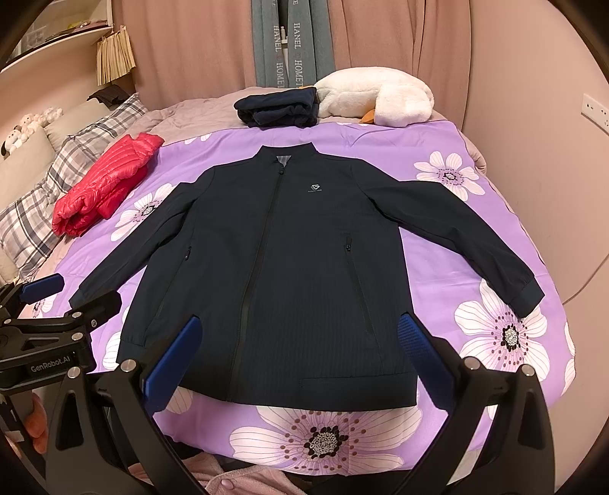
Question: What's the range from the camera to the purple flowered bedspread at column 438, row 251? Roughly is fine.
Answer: 0.40 meters

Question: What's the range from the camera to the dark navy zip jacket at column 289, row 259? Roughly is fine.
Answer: 0.40 meters

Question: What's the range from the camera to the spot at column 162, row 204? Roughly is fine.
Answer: 0.56 meters

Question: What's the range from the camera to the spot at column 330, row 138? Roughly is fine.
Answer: 0.73 meters

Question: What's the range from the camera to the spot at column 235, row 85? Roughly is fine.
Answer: 1.21 meters

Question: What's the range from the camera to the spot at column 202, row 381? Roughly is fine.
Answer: 0.27 meters

